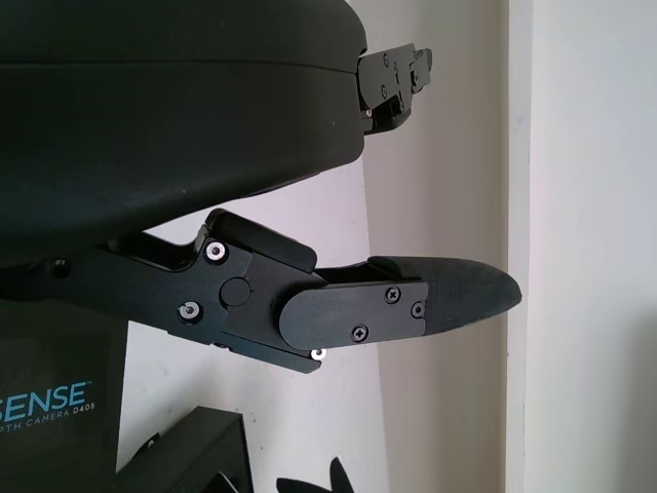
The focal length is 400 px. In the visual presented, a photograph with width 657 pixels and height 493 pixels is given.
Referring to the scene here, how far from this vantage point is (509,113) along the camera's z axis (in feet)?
1.587

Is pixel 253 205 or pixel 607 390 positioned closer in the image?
pixel 253 205

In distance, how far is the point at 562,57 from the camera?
456mm

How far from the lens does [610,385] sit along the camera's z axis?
526mm

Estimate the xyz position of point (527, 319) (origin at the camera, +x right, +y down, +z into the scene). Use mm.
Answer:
(269, 105, 541)

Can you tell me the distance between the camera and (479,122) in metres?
0.500

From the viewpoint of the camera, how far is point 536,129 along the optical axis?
0.481 m

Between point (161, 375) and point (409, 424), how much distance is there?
0.551 metres

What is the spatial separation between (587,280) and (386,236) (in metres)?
0.262

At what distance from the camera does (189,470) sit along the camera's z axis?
16.9 centimetres

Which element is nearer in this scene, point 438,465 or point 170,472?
point 170,472

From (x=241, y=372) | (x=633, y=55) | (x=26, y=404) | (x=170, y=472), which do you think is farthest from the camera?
(x=633, y=55)

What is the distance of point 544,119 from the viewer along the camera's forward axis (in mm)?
476

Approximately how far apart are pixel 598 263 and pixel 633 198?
8.5 cm

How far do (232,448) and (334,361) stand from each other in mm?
258

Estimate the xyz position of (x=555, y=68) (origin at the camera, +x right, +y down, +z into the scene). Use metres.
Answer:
(0.263, -0.201, 0.460)

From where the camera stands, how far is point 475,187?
1.713 ft

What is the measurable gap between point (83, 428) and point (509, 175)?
50.7 centimetres

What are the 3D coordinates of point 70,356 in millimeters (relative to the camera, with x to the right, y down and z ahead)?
(-72, 32, 112)

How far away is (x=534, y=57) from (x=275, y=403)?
46.8 centimetres

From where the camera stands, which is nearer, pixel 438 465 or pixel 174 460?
pixel 174 460

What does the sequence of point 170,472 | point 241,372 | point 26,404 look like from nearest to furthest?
point 26,404 < point 170,472 < point 241,372

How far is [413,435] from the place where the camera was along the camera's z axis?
0.662 meters
